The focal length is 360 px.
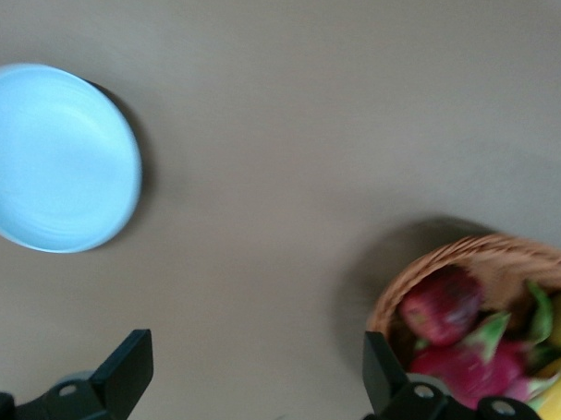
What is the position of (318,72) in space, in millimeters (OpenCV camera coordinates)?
(40, -145, 379)

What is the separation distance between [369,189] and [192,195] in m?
0.201

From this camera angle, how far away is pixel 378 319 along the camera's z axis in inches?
14.55

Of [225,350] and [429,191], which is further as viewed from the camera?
[225,350]

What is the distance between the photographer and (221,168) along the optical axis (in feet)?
1.321

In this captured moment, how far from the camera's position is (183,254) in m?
0.425

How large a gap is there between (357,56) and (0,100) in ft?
1.241

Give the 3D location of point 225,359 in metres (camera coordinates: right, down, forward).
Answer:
(-0.071, 0.192, 0.455)

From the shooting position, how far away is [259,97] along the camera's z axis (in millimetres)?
385

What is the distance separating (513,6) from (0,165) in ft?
1.868

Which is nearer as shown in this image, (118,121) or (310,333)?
(118,121)

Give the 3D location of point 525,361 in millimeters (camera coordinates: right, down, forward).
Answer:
(256, 159, 369)

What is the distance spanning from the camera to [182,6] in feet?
1.206

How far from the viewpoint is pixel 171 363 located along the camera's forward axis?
1.499ft

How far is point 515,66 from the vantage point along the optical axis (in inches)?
14.71

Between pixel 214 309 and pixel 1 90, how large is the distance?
33.2 centimetres

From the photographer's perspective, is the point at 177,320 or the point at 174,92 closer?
the point at 174,92

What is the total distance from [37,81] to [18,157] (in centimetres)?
8.9

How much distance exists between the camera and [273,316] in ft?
1.448

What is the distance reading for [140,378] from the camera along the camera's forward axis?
0.450 ft

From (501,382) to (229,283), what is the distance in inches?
12.02
